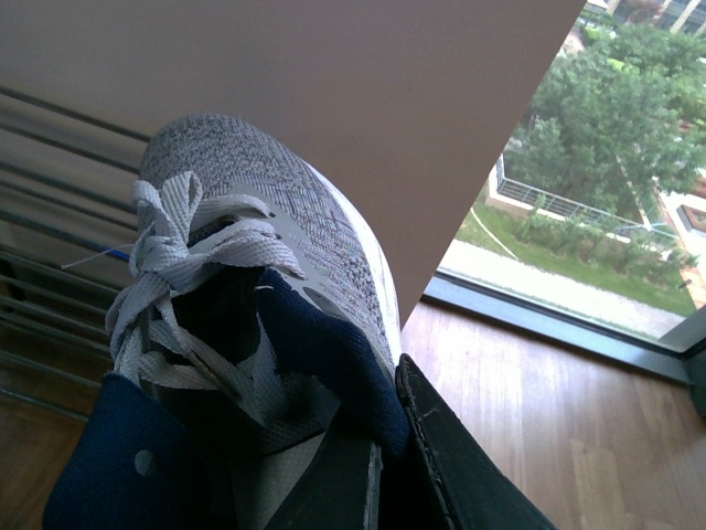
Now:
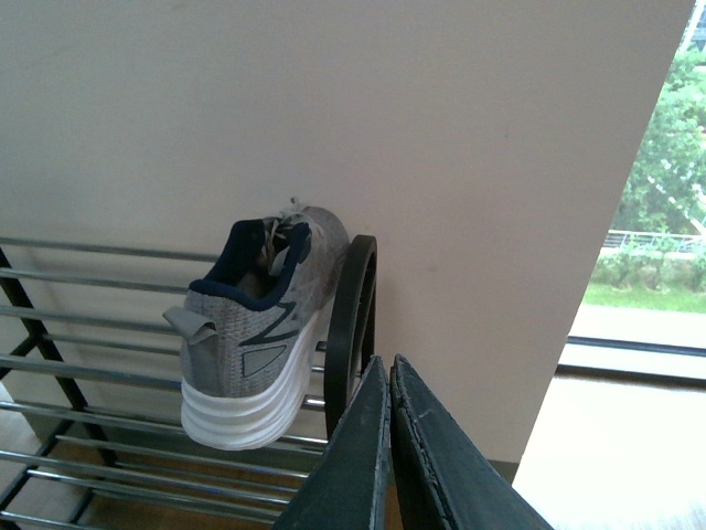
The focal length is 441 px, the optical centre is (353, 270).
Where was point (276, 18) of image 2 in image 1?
out of view
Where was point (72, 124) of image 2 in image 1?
out of view
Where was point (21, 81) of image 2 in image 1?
out of view
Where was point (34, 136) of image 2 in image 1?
out of view
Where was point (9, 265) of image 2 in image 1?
out of view
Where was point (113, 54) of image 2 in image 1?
out of view
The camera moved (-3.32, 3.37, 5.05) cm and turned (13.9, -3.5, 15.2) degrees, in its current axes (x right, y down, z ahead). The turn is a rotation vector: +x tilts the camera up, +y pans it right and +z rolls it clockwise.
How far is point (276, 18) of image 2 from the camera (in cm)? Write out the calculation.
Match in image 1: out of view, so can't triangulate
Depth ≈ 37.3 cm
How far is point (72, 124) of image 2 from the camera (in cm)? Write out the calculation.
Match in image 1: out of view, so can't triangulate
Depth ≈ 45.3 cm
